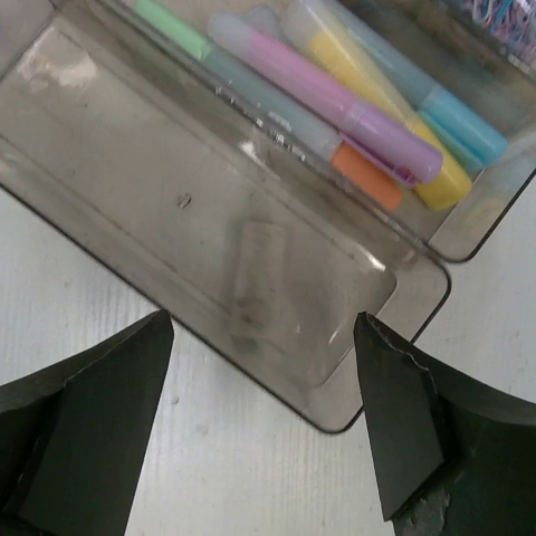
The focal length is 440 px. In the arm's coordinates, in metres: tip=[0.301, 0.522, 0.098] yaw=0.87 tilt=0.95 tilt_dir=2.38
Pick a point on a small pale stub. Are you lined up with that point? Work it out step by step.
Small pale stub: at (258, 273)
Going straight down, the gripper lands at: (257, 315)
Error right in the picture ≈ 0.000 m
Error up in the picture ≈ 0.021 m
Picture right, in the arm's axes = (cos(yaw), sin(yaw)) = (cos(0.87), sin(0.87)) = (0.645, 0.764)
Picture up, in the arm's axes = (-sin(yaw), cos(yaw)) = (-0.764, 0.645)
Move = error right × picture right + error up × picture up = 0.000 × (0.645, 0.764) + 0.021 × (-0.764, 0.645) = (-0.016, 0.014) m
Target = tip + move = (0.301, 0.522) + (-0.016, 0.014) = (0.285, 0.536) m
Distance to move = √((-0.016)² + 0.014²) = 0.021 m
Lined up (within 0.02 m)? 0.021 ≥ 0.02, so no
